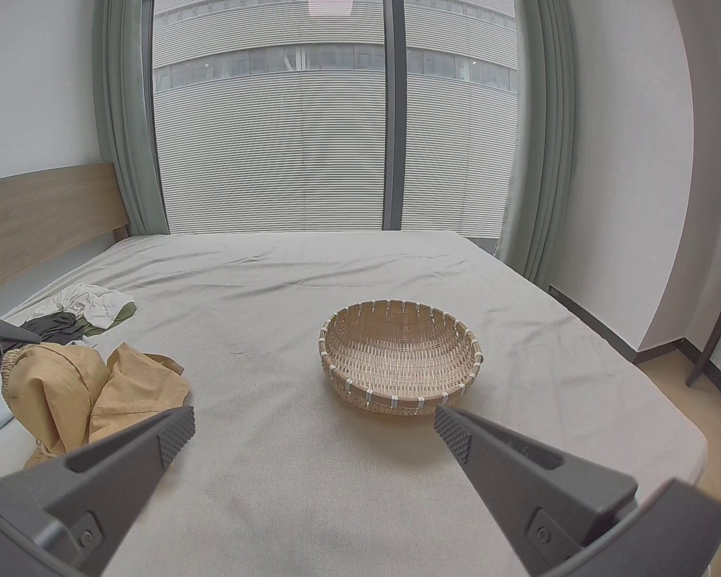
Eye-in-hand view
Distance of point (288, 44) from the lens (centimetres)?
101.8
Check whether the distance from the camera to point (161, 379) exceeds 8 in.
yes
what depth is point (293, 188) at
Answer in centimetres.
136.2
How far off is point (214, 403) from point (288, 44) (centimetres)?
162.8
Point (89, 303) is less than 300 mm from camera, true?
no
